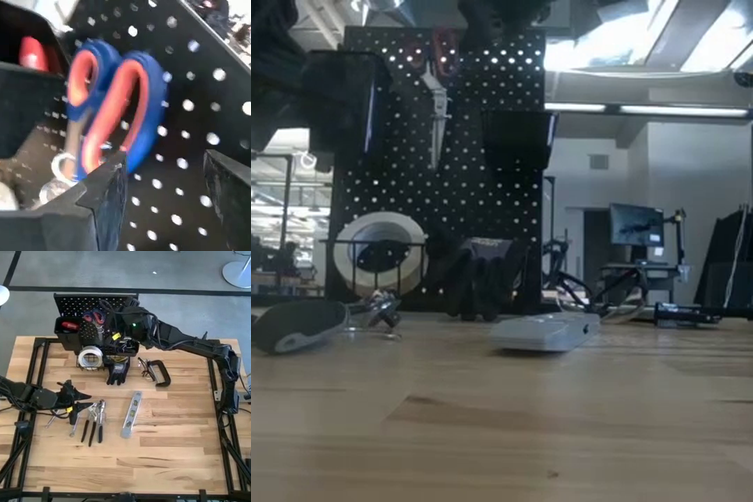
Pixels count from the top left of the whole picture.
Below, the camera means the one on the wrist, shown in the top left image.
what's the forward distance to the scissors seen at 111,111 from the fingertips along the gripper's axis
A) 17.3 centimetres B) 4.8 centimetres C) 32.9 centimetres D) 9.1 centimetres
B

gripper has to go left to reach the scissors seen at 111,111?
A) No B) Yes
B

